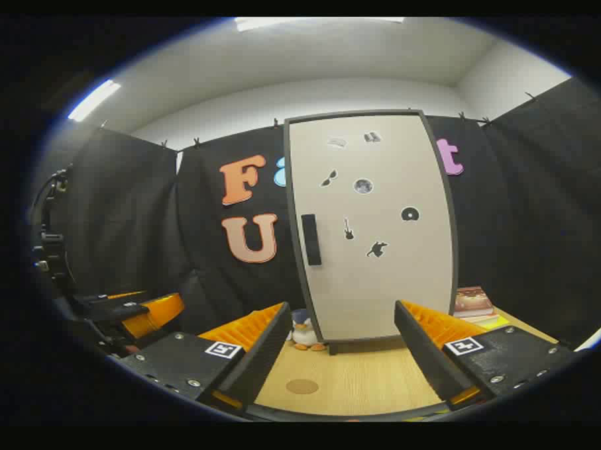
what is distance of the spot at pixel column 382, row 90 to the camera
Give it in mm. roughly 1475mm
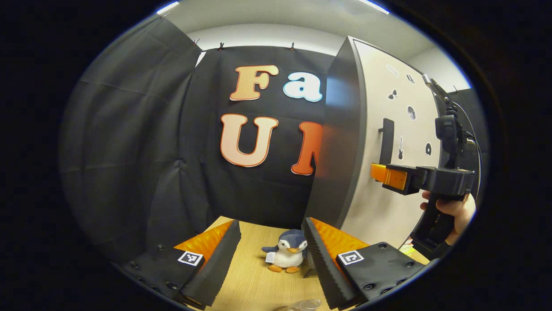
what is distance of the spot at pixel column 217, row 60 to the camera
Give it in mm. roughly 789mm
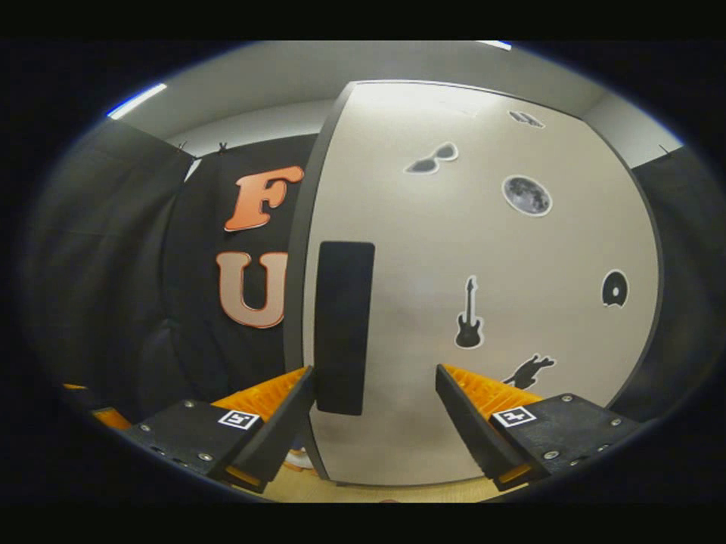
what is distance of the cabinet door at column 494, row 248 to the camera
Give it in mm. roughly 152mm
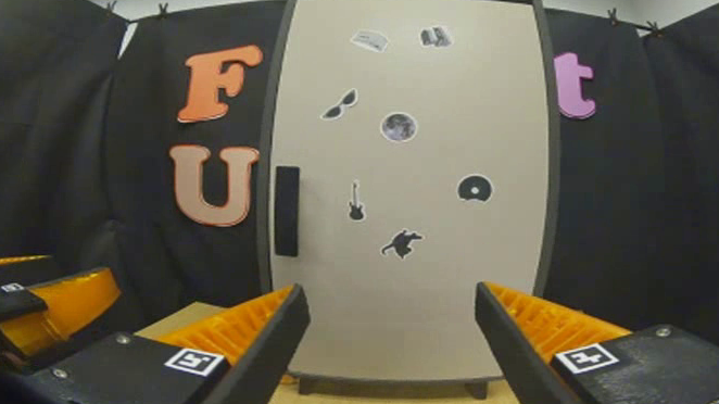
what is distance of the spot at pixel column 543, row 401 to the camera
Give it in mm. roughly 67mm
